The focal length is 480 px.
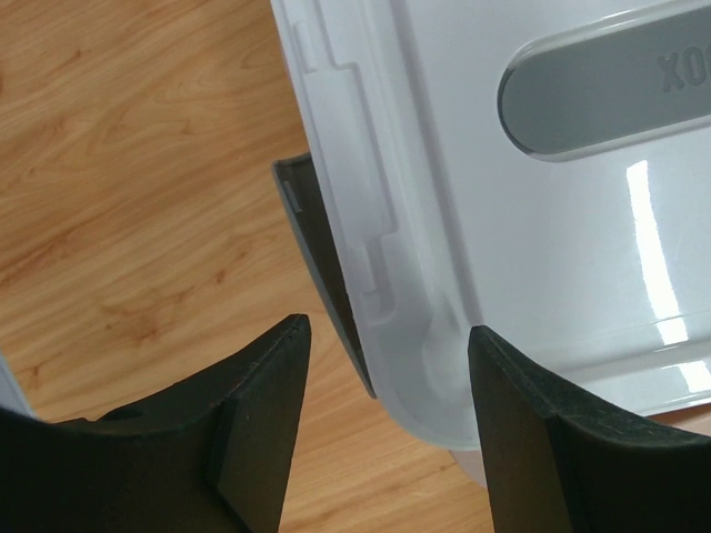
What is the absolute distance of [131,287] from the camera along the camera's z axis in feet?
1.130

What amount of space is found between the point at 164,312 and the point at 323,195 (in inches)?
8.70

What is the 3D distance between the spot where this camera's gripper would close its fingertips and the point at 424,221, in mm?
42

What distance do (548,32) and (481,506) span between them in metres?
0.307

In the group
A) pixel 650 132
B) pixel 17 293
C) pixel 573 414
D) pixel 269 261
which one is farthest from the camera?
pixel 17 293

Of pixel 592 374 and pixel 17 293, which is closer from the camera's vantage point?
pixel 592 374

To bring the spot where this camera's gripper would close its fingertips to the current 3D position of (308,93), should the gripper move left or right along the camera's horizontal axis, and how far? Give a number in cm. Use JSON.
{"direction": "left", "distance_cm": 2.6}

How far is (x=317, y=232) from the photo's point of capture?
18.5cm

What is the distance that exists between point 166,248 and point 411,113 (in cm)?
23.4

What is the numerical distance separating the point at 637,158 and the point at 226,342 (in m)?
0.278

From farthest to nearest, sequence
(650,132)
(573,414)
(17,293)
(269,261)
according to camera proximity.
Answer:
(17,293) → (269,261) → (650,132) → (573,414)

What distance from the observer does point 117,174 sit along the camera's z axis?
33.6cm

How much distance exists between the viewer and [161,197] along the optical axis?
33.4cm

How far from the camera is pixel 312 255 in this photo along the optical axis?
0.615 ft

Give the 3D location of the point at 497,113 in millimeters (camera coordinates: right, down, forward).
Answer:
(46, -50, 154)

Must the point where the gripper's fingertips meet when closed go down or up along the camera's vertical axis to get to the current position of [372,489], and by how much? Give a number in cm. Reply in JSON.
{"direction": "down", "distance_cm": 13.9}

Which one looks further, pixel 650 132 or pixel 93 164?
pixel 93 164

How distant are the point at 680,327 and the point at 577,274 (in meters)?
0.039

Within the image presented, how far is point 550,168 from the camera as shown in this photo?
153 millimetres

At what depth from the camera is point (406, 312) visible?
0.169 meters

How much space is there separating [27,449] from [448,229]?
0.457 ft

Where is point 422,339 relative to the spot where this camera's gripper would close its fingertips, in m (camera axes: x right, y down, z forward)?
(0.014, 0.006, 0.021)

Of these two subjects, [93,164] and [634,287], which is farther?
[93,164]

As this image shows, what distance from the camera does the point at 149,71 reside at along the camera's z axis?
0.324m

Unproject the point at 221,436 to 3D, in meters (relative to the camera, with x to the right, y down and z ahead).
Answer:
(-0.021, 0.027, 0.076)

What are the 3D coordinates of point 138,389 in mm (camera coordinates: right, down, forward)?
(-156, 88, 354)

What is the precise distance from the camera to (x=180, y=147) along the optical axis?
328 millimetres
